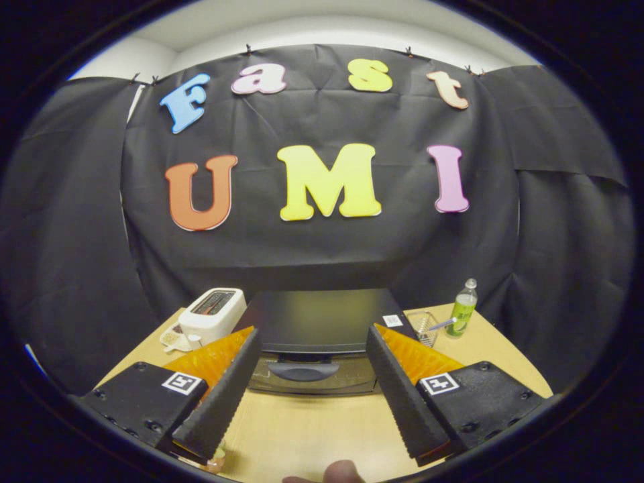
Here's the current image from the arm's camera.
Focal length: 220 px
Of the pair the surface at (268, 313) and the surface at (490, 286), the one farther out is the surface at (490, 286).
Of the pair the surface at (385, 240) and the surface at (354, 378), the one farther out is the surface at (385, 240).
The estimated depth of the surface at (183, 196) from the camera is 67.0 cm.
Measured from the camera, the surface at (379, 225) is 70.3 cm away.
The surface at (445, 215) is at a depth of 70.0 cm.
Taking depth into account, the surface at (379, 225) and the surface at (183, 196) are 70.1 cm apart.
